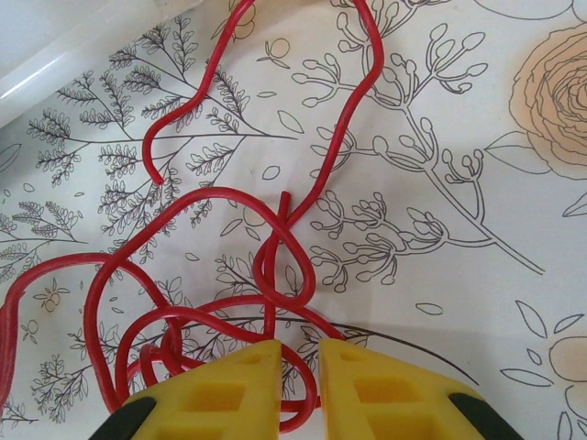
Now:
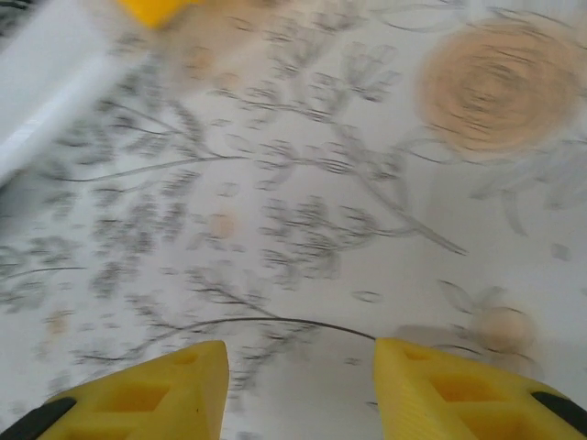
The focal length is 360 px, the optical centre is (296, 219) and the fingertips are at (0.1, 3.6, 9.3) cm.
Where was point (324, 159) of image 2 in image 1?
[390, 152]
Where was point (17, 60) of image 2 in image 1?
out of view
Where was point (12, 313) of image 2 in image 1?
out of view
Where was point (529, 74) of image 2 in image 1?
out of view
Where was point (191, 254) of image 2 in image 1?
[219, 240]
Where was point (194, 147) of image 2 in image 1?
[233, 119]
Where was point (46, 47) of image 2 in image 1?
out of view
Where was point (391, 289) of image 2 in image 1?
[456, 302]
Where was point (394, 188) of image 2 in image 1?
[471, 194]
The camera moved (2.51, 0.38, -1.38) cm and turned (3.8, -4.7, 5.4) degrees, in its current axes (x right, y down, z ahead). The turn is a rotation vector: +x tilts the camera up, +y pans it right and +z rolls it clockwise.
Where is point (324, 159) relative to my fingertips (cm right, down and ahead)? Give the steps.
Match in image 1: (390, 152)
Lens distortion: small
Corrected for the turn = (390, 152) rotated by (-3.8, 4.7, -5.4) degrees = (415, 165)
Parallax in x = 415 − 324 = 91 px
Pixels from centre = 415 − 296 = 119 px
Depth = (focal length × move right − pixels from centre × move ahead) ÷ parallax = (360 × 2.51 − 119 × (-1.38)) ÷ 91 = (903.6 − (-164.22)) ÷ 91 = 1067.82 ÷ 91 = 11.7 cm
Right of the camera = (x − centre x) × depth ÷ focal length = (324 − 296) × 11.7 ÷ 360 = 0.9 cm
Down from the camera = (y − centre y) × depth ÷ focal length = (159 − 219) × 11.7 ÷ 360 = -1.9 cm
Offset = (right, down, depth) − fingertips = (0.9, -1.9, 11.7) − (0.1, 3.6, 9.3) = (0.8, -5.5, 2.4) cm
Would the fingertips close on that exact spot? no
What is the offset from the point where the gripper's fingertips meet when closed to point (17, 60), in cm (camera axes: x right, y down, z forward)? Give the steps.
Match in image 1: out of view, so can't triangulate
Estimated depth ≈ 11.9 cm
Right of the camera ≈ -9.3 cm
Down from the camera ≈ -5.4 cm
Offset = (right, down, depth) − fingertips = (-9.3, -5.4, 11.9) − (0.1, 3.6, 9.3) = (-9.4, -9.0, 2.6) cm
Would the fingertips close on that exact spot? no
